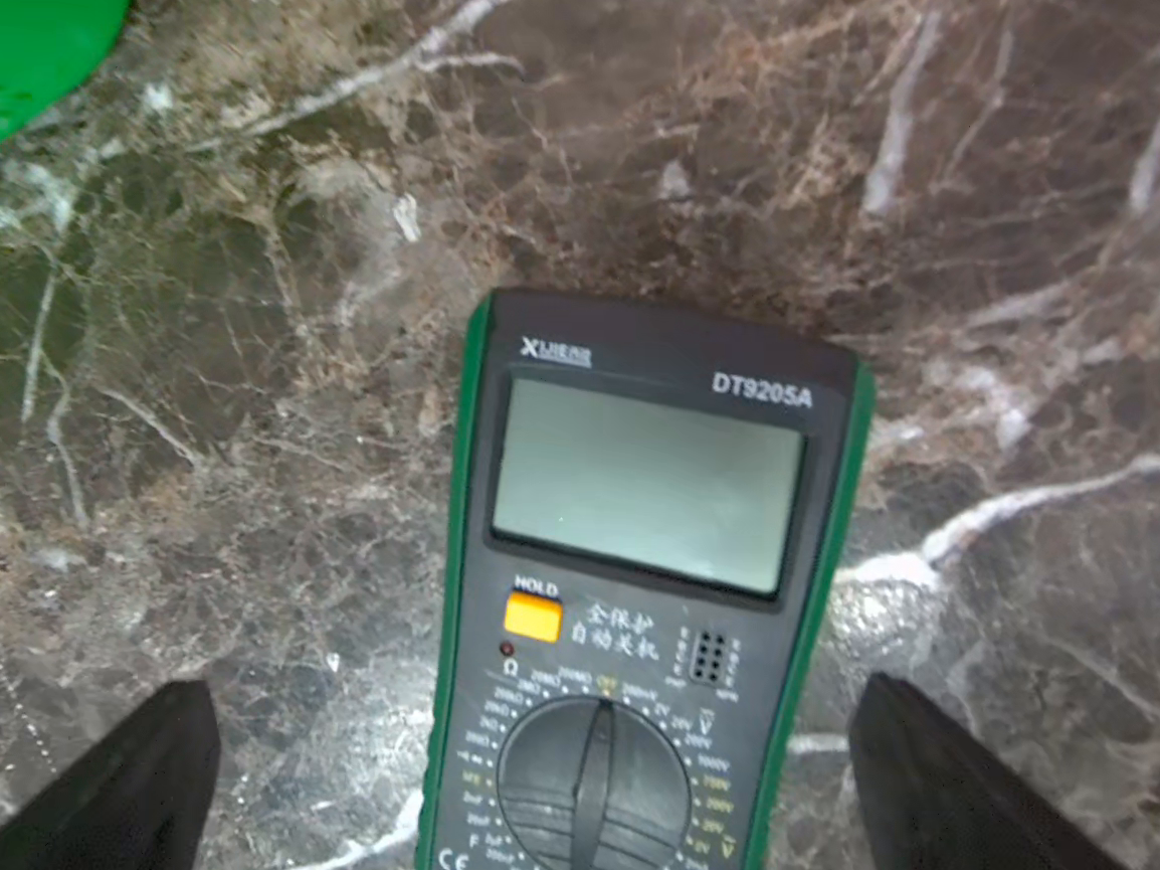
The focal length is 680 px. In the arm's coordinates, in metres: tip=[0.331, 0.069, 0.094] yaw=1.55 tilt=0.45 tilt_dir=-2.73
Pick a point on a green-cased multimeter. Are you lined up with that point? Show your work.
Green-cased multimeter: pixel (641, 557)
Spot straight below the gripper: (583, 568)
Error right in the image: about 0.013 m
Error up in the image: about 0.002 m
Image right, in the arm's axes = (cos(yaw), sin(yaw)) = (cos(1.55), sin(1.55)) = (0.021, 1.000)
Image up, in the arm's axes = (-sin(yaw), cos(yaw)) = (-1.000, 0.021)
Move = error right * image right + error up * image up = 0.013 * (0.021, 1.000) + 0.002 * (-1.000, 0.021) = (-0.002, 0.013) m
Target = tip + move = (0.331, 0.069) + (-0.002, 0.013) = (0.329, 0.082) m
Length of the move = sqrt((-0.002)^2 + 0.013^2) = 0.013 m
Lined up (within 0.02 m)? 0.013 < 0.02, so yes
